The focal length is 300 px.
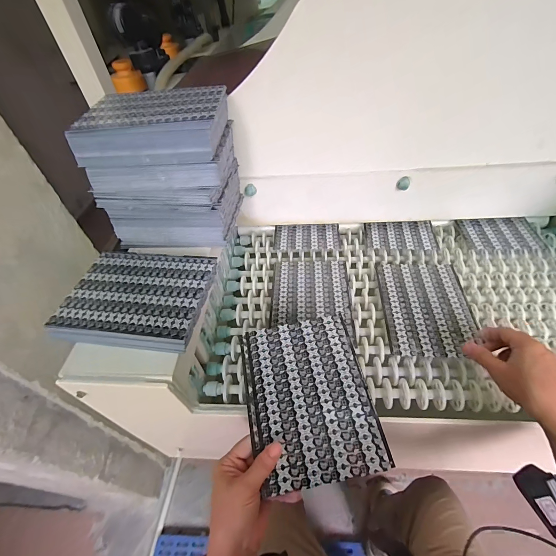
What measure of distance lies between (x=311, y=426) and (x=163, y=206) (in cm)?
38.2

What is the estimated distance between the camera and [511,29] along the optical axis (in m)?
0.492

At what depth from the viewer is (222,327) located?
1.750 ft

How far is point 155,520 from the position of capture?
3.607ft

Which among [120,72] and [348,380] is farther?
[120,72]

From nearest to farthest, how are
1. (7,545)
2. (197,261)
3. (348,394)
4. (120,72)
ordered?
(348,394), (197,261), (120,72), (7,545)

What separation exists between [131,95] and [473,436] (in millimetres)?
867

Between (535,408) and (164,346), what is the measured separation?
425 millimetres

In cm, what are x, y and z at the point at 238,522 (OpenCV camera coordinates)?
(-4.0, 24.6, 30.1)

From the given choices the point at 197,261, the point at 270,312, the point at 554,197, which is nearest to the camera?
the point at 197,261

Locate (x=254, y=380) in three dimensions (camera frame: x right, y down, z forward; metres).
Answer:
(-0.031, 0.135, 0.391)

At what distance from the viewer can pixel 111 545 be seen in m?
1.055

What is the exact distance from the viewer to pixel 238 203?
590mm

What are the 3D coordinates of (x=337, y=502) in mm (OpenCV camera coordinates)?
(217, 817, 1085)

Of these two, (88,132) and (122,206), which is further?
(122,206)

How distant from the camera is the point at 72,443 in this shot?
711 mm

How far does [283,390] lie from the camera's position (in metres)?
0.381

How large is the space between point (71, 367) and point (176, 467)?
1.045m

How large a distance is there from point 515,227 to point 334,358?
0.525 metres

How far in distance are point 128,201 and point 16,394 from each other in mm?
457

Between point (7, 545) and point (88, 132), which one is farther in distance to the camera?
point (7, 545)

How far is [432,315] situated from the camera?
1.633ft

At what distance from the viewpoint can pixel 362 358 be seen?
0.470 metres
